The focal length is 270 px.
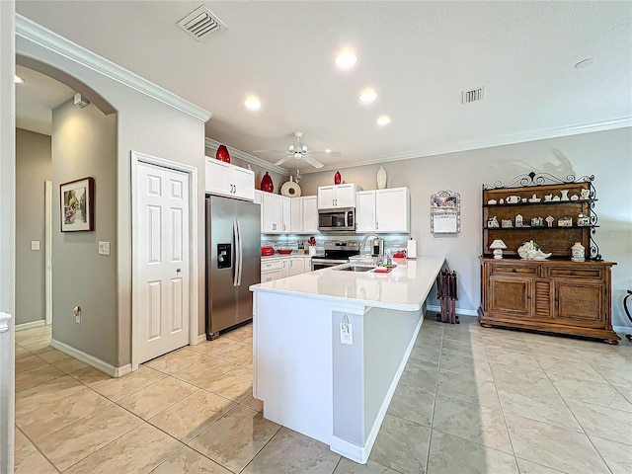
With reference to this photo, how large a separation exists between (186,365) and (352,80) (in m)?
3.14

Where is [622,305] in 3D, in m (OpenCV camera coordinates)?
(3.90, 0.87, 3.38)

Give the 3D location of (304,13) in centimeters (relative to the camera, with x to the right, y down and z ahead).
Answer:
(-7, -145, 172)

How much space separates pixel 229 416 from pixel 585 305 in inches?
158

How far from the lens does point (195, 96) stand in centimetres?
276

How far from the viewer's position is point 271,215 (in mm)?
4863

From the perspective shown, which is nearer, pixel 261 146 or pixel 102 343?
pixel 102 343

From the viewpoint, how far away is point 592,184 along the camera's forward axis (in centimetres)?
353

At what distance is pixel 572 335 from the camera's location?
3.24 metres

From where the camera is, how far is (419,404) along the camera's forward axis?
200cm

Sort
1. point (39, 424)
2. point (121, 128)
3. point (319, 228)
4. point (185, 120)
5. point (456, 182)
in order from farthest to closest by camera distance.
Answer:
1. point (319, 228)
2. point (456, 182)
3. point (185, 120)
4. point (121, 128)
5. point (39, 424)

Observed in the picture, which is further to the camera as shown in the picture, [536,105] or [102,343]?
[536,105]

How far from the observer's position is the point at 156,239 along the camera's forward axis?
106 inches

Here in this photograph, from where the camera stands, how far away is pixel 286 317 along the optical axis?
1.75 meters

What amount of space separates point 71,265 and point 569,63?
199 inches

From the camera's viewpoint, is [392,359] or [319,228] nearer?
[392,359]

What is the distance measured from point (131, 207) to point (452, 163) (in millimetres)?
4417

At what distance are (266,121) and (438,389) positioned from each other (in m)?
3.38

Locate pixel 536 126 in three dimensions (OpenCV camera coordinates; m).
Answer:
(2.95, -1.47, 3.56)

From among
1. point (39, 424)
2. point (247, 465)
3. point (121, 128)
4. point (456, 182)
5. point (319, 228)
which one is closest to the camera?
point (247, 465)

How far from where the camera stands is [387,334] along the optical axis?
6.52 feet

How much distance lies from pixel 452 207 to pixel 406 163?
1093 millimetres

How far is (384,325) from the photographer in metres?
1.92
